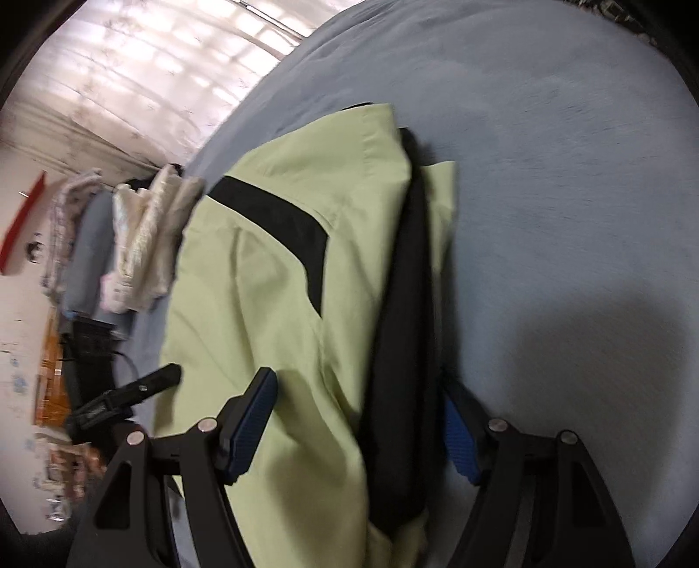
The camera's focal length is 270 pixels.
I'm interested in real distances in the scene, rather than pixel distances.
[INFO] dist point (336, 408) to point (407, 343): 3.5 cm.
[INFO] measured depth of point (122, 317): 75.2 cm.
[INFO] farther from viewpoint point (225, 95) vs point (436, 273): Point (225, 95).
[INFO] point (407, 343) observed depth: 8.8 cm.
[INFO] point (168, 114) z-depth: 82.5 cm.
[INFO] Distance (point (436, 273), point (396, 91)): 17.3 cm.
